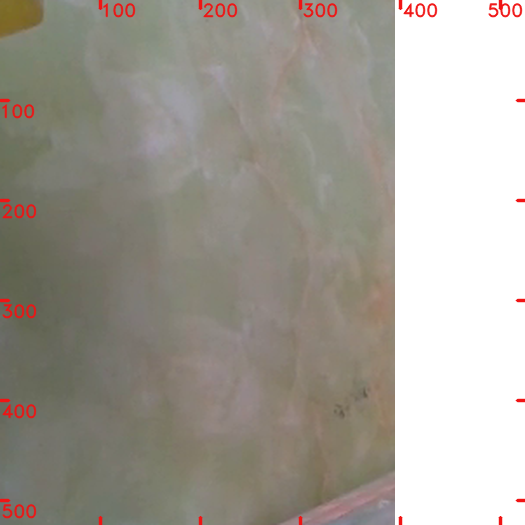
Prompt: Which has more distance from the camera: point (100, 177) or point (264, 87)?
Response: Point (264, 87).

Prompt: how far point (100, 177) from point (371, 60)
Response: ~126 mm.

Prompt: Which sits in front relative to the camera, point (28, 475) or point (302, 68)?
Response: Point (28, 475).

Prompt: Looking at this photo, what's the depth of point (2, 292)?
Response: ~163 mm.

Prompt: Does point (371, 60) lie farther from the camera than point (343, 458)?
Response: Yes.

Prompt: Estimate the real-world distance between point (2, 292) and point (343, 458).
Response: ~119 mm.

